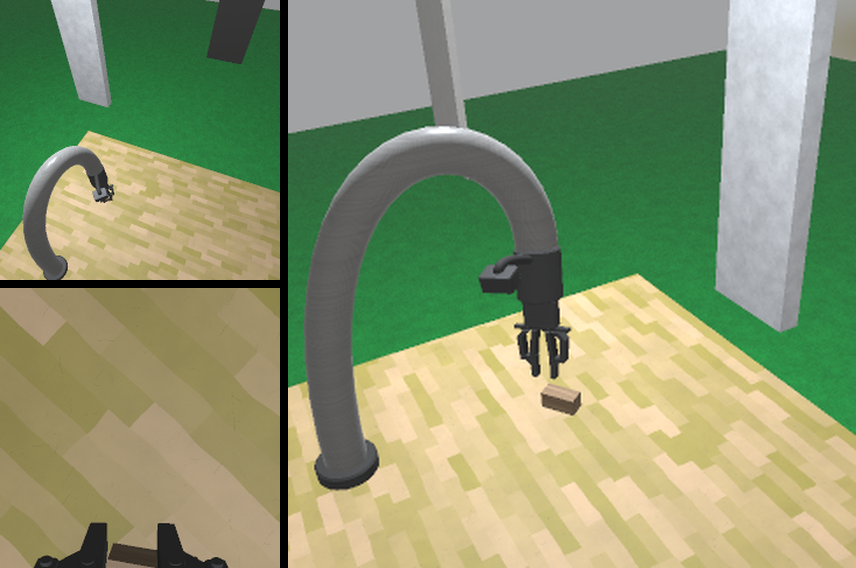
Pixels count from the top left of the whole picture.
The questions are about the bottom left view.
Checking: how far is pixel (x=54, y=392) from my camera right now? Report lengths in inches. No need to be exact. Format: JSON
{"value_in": 12}
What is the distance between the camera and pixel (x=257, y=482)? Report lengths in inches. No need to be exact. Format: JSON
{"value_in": 12}
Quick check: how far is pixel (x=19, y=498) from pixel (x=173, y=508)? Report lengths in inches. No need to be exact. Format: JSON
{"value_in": 4}
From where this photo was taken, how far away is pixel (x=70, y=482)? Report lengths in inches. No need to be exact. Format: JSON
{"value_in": 12}
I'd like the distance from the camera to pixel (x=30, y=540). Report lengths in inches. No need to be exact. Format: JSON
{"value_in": 12}
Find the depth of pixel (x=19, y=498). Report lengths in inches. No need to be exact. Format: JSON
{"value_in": 12}
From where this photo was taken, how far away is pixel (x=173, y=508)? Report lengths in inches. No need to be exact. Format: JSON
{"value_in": 12}
